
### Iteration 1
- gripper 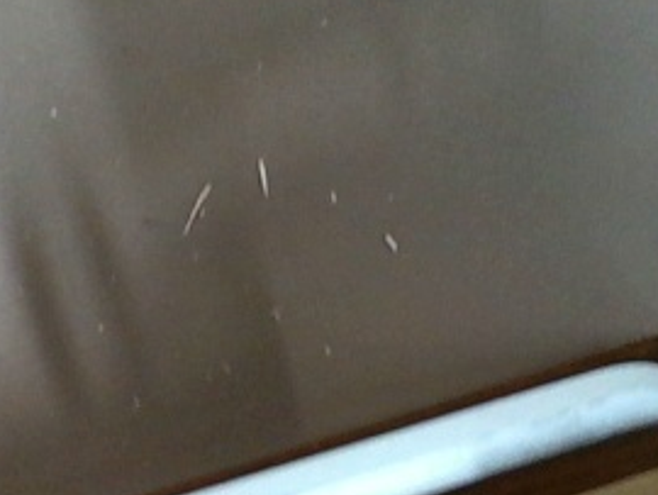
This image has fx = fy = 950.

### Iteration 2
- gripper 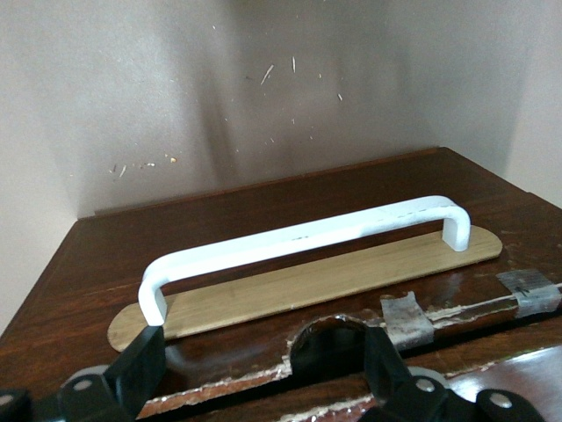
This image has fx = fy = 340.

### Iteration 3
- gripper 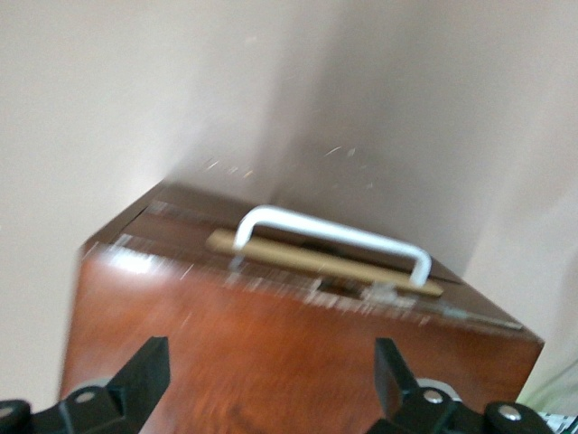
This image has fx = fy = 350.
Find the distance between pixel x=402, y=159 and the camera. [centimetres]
From the lens, pixel x=402, y=159 is about 44.0cm away.
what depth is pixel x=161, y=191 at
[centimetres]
Looking through the camera, pixel x=161, y=191 is about 36.7cm away.
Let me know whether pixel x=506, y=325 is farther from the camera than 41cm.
no
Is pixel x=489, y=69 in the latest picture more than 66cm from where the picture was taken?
no
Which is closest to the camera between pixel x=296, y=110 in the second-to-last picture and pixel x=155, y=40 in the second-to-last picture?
Of pixel x=296, y=110 in the second-to-last picture and pixel x=155, y=40 in the second-to-last picture, the shallower in depth is pixel x=155, y=40 in the second-to-last picture.
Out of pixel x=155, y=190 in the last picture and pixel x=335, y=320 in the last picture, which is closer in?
Looking at pixel x=155, y=190 in the last picture and pixel x=335, y=320 in the last picture, what sits nearer the lens is pixel x=335, y=320 in the last picture.
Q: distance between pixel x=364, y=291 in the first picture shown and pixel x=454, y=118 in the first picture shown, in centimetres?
Measured in 3D, the distance from pixel x=364, y=291 in the first picture shown to pixel x=454, y=118 in the first picture shown is 6.4cm.
